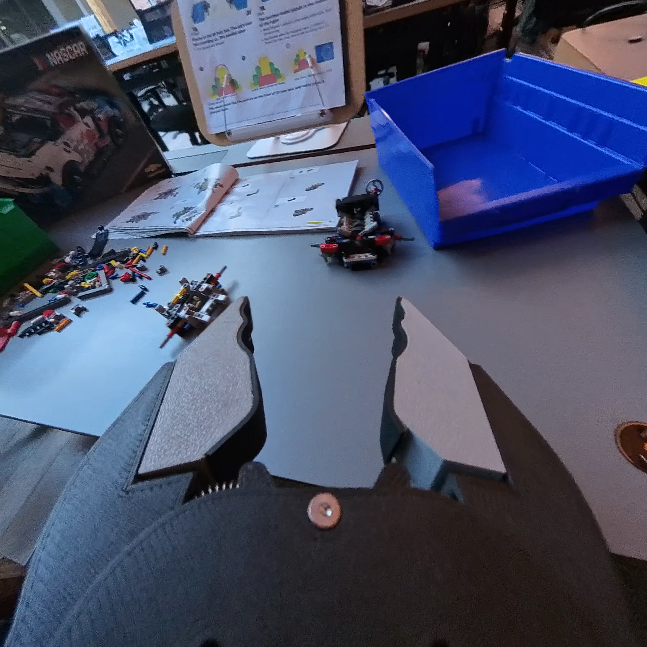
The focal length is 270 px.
The camera's distance to the spot at (279, 285) comes out to 35.4 cm.
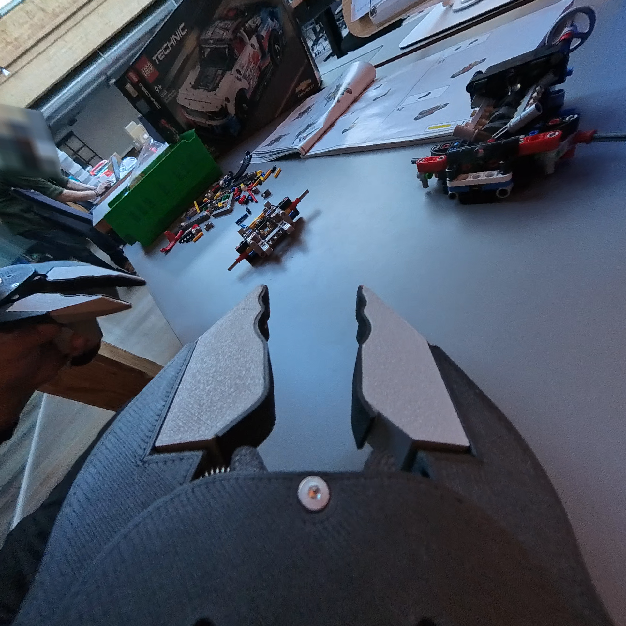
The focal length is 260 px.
The camera's distance to the spot at (249, 367) comes out to 8.3 cm.
